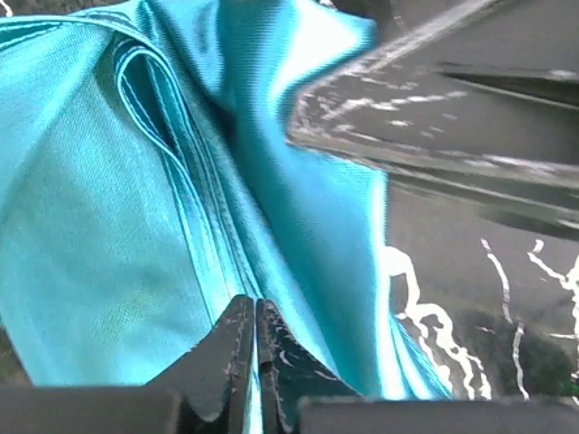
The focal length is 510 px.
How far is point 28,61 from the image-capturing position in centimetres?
13.7

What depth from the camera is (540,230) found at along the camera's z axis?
0.466ft

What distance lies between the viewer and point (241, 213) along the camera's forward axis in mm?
151

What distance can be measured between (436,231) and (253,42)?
13.6 cm

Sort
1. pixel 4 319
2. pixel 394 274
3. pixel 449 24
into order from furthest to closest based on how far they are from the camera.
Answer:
pixel 394 274 > pixel 4 319 > pixel 449 24

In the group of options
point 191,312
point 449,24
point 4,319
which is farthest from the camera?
point 191,312

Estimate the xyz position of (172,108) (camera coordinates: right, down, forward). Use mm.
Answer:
(-35, -32, 153)

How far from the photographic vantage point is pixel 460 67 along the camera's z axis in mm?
119

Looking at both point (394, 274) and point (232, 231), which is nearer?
point (232, 231)

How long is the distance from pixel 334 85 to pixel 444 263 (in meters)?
0.144

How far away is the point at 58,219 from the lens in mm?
147

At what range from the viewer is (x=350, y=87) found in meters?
0.119

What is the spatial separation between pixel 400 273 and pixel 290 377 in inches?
5.95

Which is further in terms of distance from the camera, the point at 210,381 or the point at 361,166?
the point at 361,166

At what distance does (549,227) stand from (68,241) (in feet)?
0.445

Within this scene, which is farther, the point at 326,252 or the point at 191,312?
the point at 191,312

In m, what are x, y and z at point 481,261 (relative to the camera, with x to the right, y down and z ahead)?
(0.094, 0.022, 0.252)

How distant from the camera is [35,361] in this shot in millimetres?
148

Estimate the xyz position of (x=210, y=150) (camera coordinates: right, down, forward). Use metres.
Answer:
(-0.024, -0.020, 0.152)

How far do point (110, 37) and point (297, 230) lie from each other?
0.077 meters

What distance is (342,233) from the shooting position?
0.132 metres

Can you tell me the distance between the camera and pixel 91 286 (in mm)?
153
